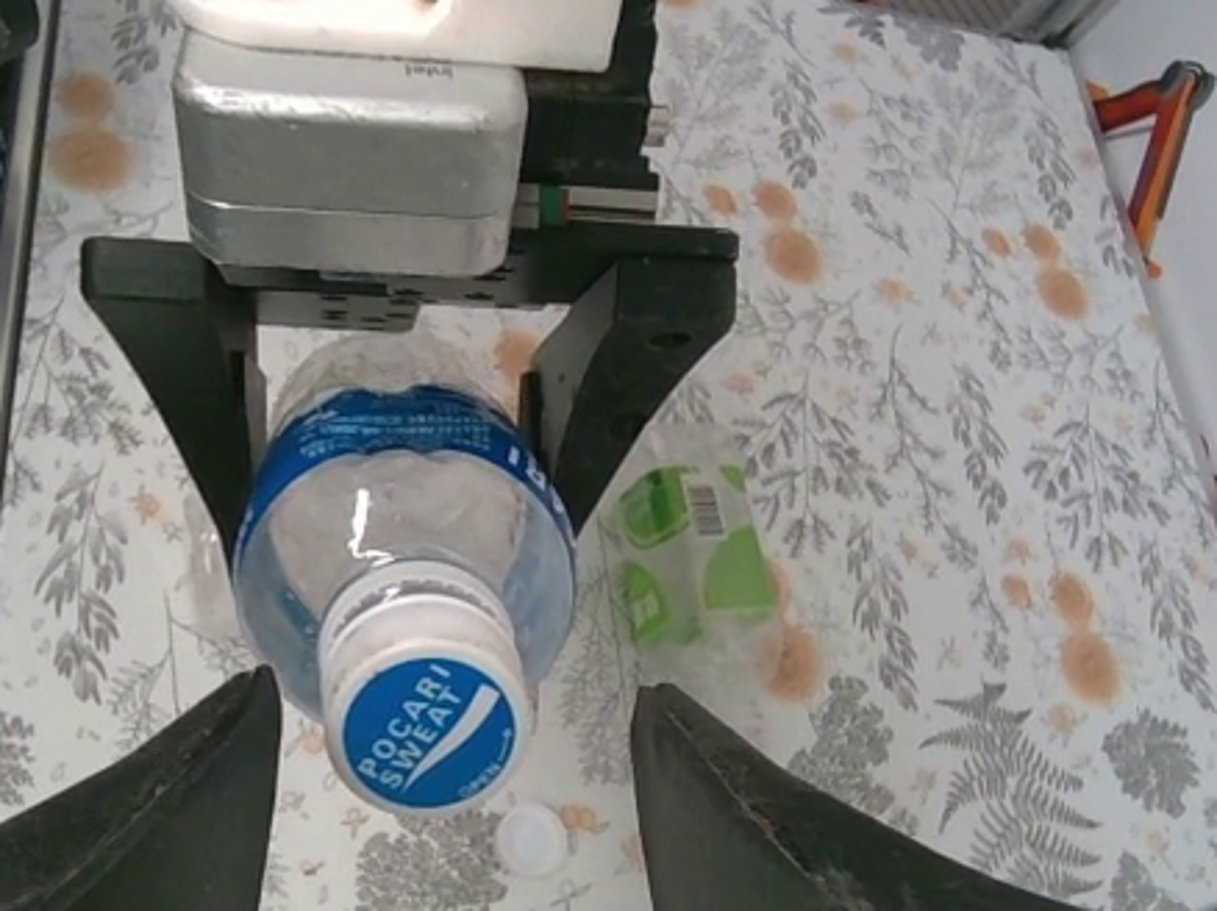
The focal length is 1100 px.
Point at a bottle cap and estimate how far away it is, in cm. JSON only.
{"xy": [532, 834], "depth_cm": 47.9}
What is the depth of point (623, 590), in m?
0.55
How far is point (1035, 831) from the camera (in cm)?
56.2
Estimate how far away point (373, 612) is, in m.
0.16
